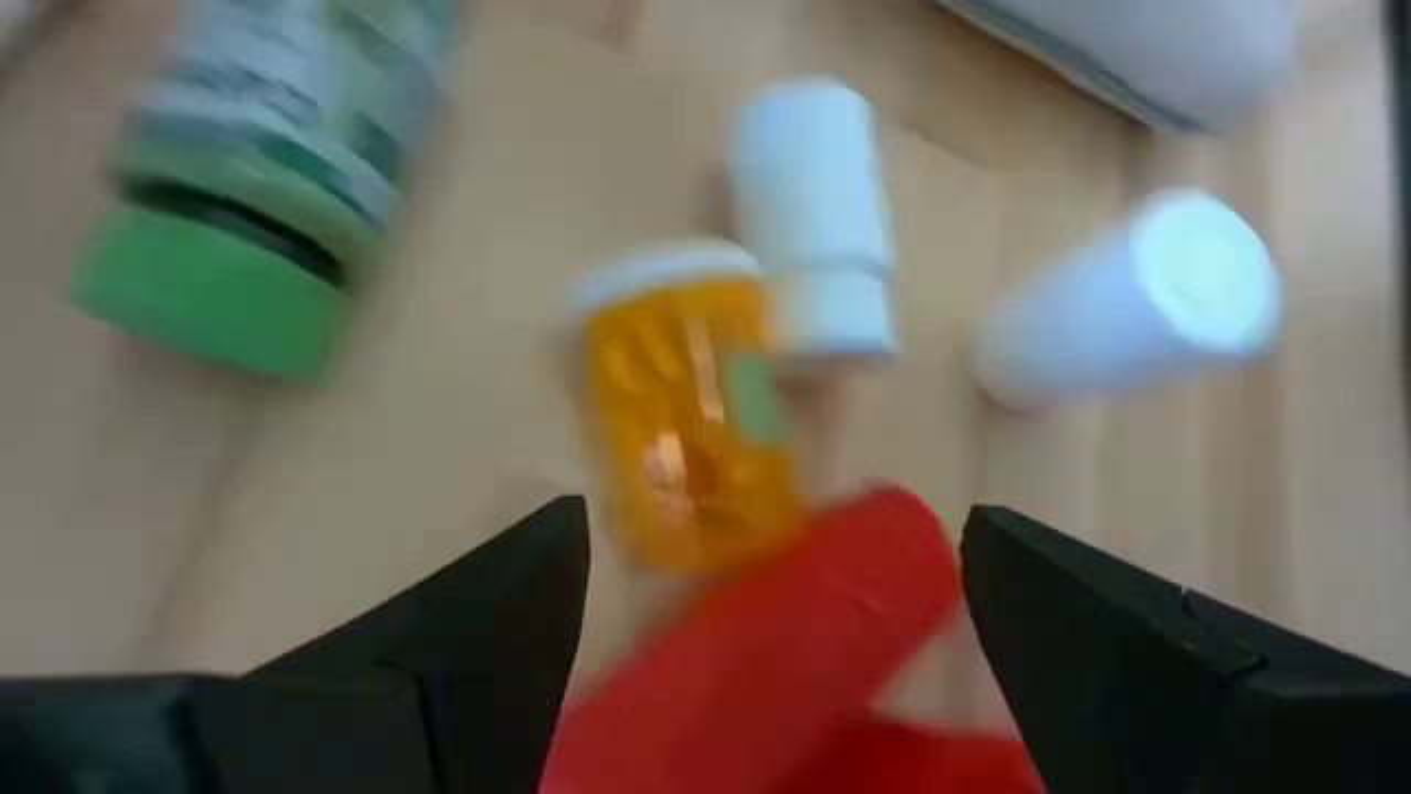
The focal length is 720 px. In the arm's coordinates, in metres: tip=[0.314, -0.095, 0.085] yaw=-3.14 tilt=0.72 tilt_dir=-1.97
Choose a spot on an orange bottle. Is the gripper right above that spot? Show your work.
Orange bottle: at (671, 431)
Going straight down, the gripper lands at: (663, 565)
Offset right in the picture ~ -0.002 m
Offset up in the picture ~ 0.030 m
Picture right, in the arm's axes = (cos(yaw), sin(yaw)) = (cos(-3.14), sin(-3.14)) = (-1.000, -0.002)
Picture up, in the arm's axes = (-sin(yaw), cos(yaw)) = (0.002, -1.000)
Move = offset right * picture right + offset up * picture up = -0.002 * (-1.000, -0.002) + 0.030 * (0.002, -1.000) = (0.002, -0.030) m
Goal = tip + move = (0.314, -0.095) + (0.002, -0.030) = (0.316, -0.125) m
Length of the move = sqrt(0.002**2 + (-0.030)**2) = 0.030 m
Lined up (within 0.02 m)? 0.030 >= 0.02, so no
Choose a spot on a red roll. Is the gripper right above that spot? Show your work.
Red roll: at (816, 640)
Going straight down, the gripper lands at: (663, 565)
Offset right in the picture ~ 0.028 m
Offset up in the picture ~ -0.017 m
Picture right, in the arm's axes = (cos(yaw), sin(yaw)) = (cos(-3.14), sin(-3.14)) = (-1.000, -0.002)
Picture up, in the arm's axes = (-sin(yaw), cos(yaw)) = (0.002, -1.000)
Move = offset right * picture right + offset up * picture up = 0.028 * (-1.000, -0.002) + (-0.017) * (0.002, -1.000) = (-0.028, 0.017) m
Goal = tip + move = (0.314, -0.095) + (-0.028, 0.017) = (0.286, -0.078) m
Length of the move = sqrt((-0.028)**2 + 0.017**2) = 0.033 m
Lined up (within 0.02 m)? 0.033 >= 0.02, so no
